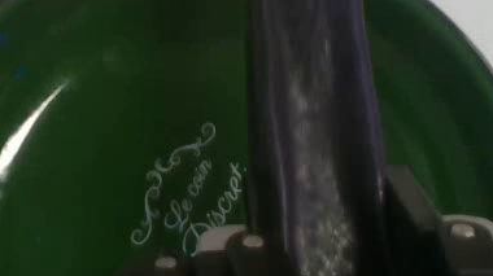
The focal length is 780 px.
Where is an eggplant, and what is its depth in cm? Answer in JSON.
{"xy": [317, 145], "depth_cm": 17.9}
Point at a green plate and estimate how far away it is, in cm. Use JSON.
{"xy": [72, 136], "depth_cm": 29.7}
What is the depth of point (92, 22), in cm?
30.5
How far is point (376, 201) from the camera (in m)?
0.17
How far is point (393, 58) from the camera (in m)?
0.31
